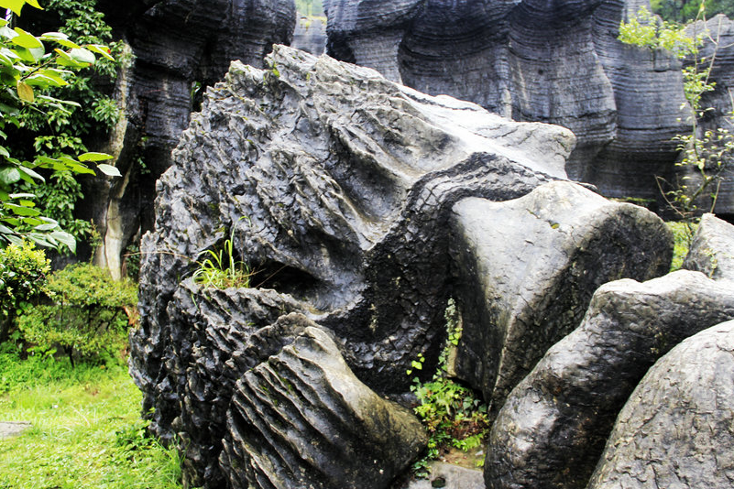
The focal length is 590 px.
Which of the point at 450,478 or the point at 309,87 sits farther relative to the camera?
the point at 309,87

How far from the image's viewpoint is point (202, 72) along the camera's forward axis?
12.8 metres

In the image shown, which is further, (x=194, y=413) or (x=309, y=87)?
(x=309, y=87)

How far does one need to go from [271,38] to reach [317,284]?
9256 mm

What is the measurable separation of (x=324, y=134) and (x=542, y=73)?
921 cm

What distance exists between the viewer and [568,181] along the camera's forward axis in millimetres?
4616

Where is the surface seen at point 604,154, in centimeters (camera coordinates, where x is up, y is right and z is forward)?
(208, 548, 1362)

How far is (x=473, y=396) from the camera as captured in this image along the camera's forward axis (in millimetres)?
4748

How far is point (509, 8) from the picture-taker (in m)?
12.7

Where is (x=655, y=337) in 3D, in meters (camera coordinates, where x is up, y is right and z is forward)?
(-0.51, 1.58, 3.22)

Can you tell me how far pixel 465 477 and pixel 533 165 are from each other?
8.62 feet

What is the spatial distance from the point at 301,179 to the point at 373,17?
807 cm

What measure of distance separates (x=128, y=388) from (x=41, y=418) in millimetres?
1433

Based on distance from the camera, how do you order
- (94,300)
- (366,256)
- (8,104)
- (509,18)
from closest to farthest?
(8,104) → (366,256) → (94,300) → (509,18)

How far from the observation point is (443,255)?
4972mm

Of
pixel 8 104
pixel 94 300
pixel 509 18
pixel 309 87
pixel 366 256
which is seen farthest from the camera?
pixel 509 18

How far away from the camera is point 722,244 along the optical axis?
411cm

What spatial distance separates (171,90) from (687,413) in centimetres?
1122

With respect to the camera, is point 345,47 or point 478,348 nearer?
point 478,348

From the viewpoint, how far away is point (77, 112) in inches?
396

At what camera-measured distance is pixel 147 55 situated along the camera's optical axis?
37.6 feet

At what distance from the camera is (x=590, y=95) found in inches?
507

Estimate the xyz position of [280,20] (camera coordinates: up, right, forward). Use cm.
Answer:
(490, -188, 1305)
